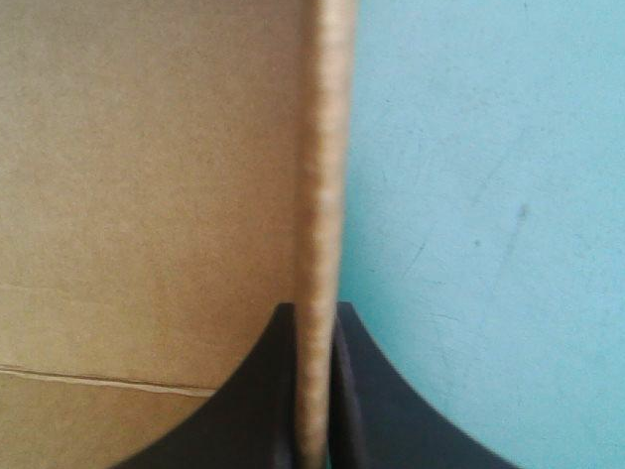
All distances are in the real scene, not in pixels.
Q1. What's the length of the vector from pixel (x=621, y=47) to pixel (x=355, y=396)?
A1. 36.3 cm

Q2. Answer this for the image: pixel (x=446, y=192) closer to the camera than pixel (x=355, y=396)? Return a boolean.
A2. False

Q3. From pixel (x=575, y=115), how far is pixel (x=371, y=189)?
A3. 14.8 cm

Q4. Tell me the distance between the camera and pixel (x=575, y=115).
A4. 33.6 cm

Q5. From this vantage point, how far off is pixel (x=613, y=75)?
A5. 33.5 cm

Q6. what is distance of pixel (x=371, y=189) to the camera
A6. 34.4 cm

